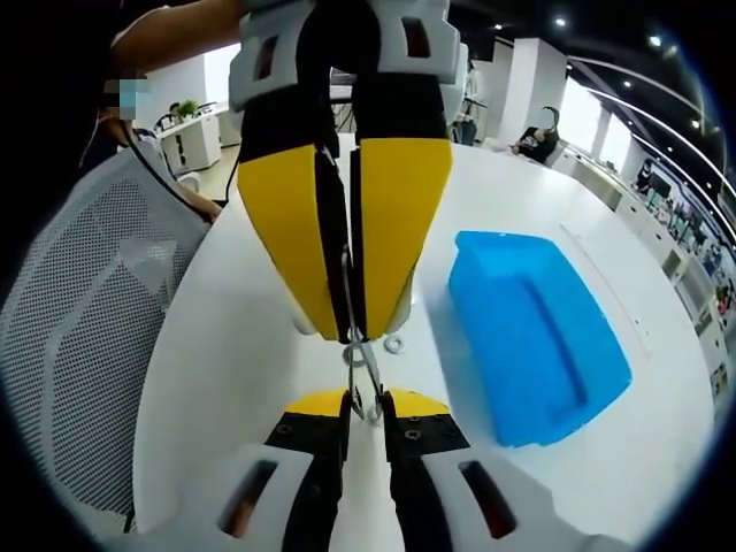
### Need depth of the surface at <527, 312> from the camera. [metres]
0.196

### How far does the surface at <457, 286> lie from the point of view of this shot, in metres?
0.196

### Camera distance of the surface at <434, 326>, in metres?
0.186

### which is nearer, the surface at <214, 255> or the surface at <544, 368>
surface at <544, 368>

